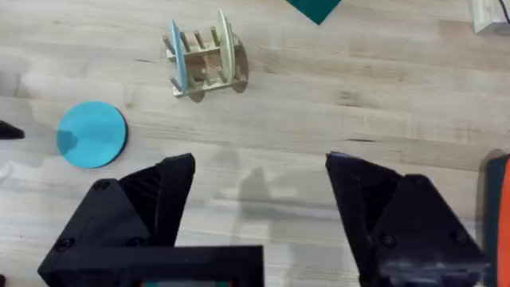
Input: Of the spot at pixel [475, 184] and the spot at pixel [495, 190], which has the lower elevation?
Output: the spot at pixel [475, 184]
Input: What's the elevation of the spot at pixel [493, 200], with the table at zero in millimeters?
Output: 18 millimetres
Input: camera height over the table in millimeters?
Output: 495 millimetres
